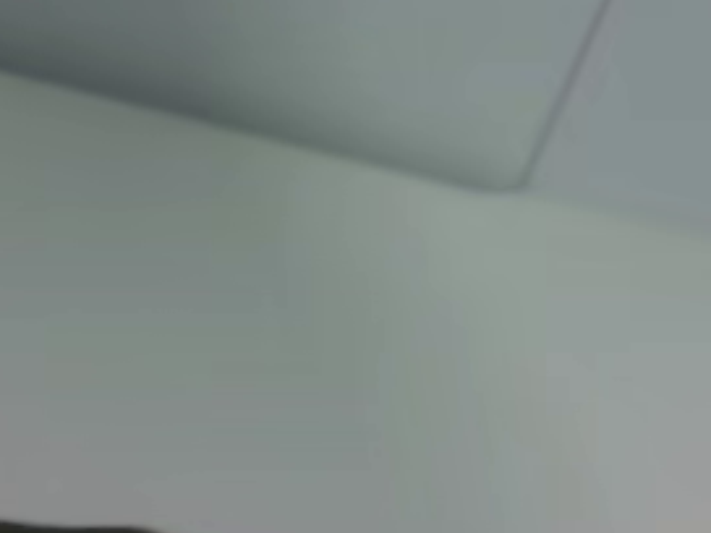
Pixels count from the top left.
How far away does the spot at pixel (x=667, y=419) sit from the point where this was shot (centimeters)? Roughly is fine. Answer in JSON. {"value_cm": 71}
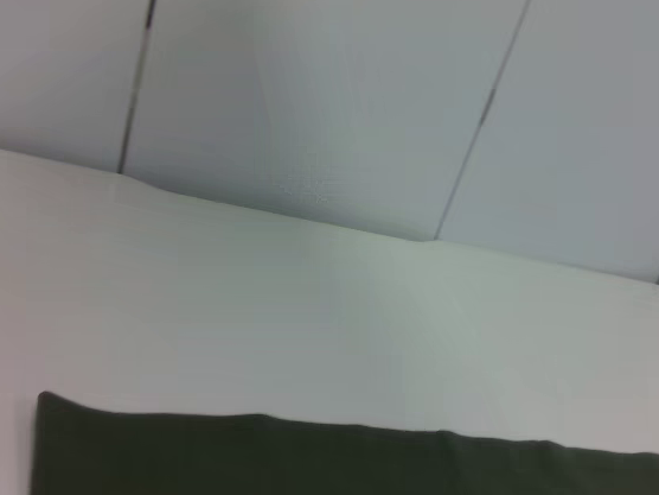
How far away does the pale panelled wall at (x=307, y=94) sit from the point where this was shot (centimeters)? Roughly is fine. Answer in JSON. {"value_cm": 78}
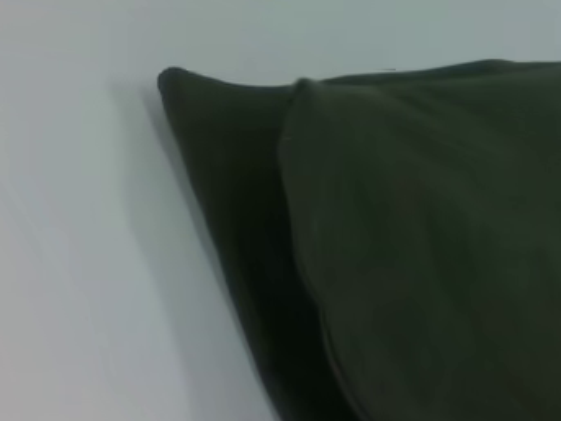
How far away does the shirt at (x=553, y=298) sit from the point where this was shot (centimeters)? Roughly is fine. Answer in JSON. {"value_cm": 30}
